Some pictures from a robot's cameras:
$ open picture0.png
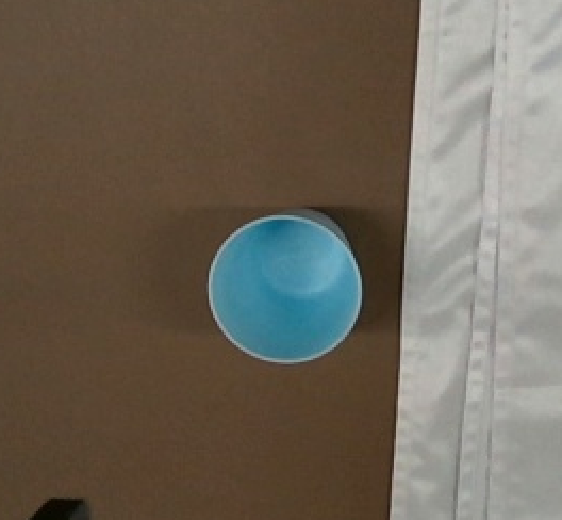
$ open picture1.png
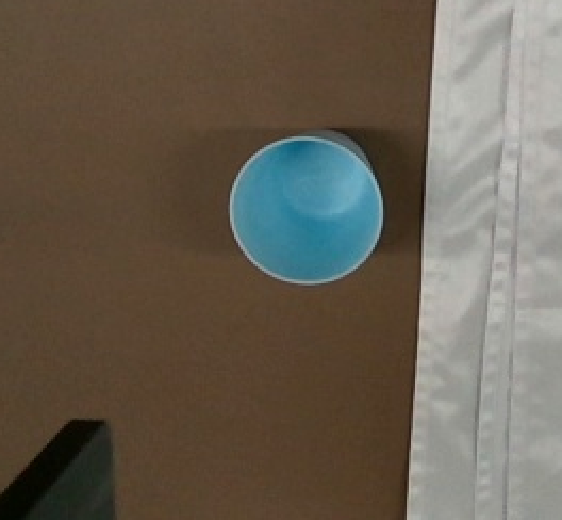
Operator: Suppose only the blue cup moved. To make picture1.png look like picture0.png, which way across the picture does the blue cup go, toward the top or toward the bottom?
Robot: Toward the bottom.
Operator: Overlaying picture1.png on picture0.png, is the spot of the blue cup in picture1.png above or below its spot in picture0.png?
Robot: Above.
